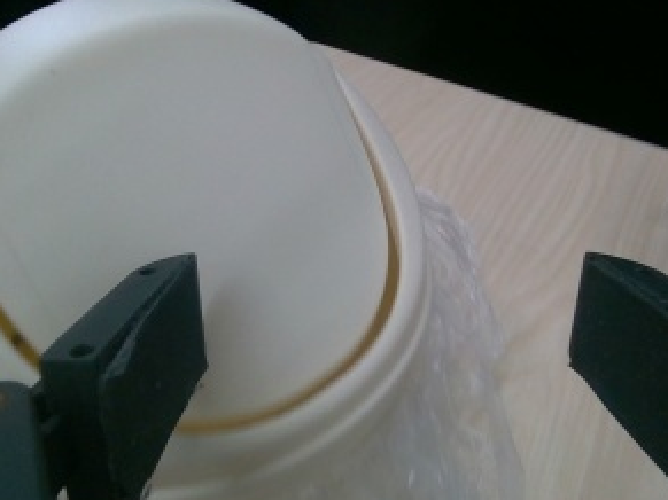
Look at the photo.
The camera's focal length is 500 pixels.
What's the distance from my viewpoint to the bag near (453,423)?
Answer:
24 cm.
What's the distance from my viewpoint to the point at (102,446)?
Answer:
6 cm.
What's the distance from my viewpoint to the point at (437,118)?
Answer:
43 cm.
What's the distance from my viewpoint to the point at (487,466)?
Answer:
23 cm.
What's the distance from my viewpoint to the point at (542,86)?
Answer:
66 cm.
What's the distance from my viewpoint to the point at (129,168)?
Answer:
10 cm.
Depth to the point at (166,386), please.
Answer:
8 cm.
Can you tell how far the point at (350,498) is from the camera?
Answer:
22 cm.
